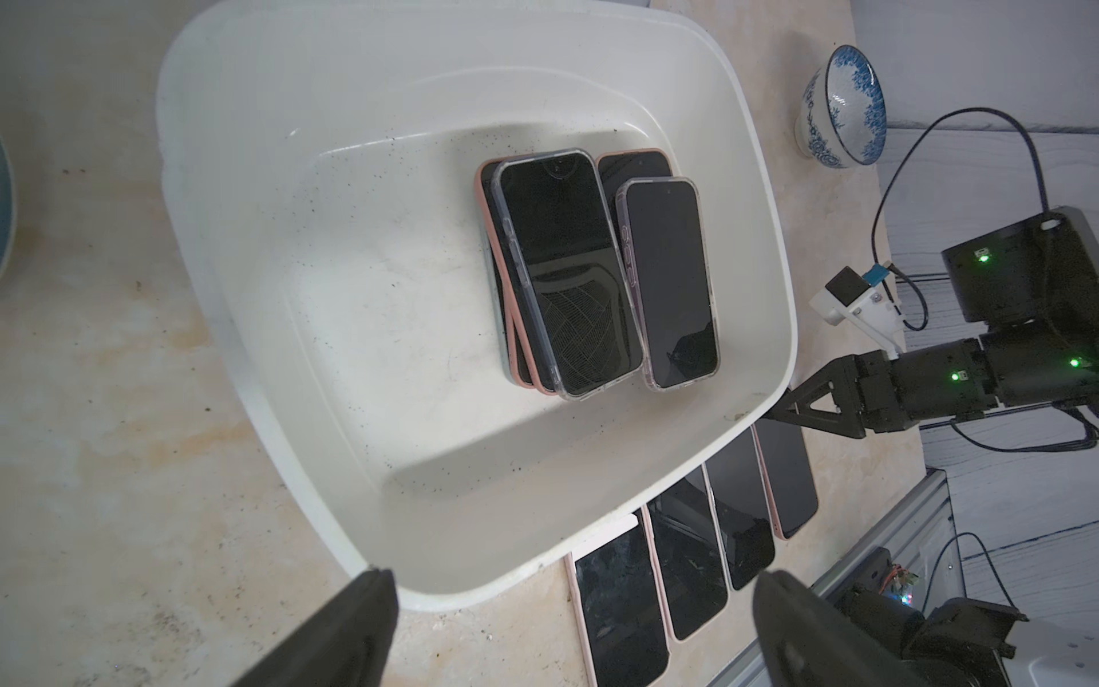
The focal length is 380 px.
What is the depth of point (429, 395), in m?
0.250
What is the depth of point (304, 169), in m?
0.218
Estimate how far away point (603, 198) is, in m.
0.266
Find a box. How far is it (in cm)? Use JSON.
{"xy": [196, 237], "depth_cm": 14.4}
